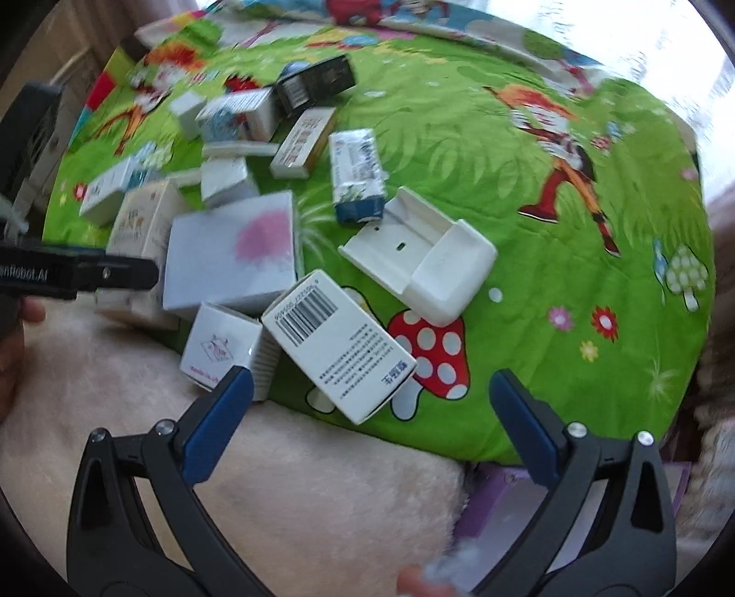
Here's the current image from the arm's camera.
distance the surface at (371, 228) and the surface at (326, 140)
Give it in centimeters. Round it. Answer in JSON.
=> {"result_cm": 10}
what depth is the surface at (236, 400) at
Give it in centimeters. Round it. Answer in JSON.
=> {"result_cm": 9}
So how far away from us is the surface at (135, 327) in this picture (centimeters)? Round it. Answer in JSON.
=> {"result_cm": 16}
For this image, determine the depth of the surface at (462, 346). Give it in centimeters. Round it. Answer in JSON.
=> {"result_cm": 16}
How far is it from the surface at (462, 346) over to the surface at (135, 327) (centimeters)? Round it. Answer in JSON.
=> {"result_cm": 23}
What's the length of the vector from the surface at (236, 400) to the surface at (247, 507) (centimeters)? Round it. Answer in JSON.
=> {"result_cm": 5}
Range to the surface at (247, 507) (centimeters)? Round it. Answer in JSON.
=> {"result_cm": 8}
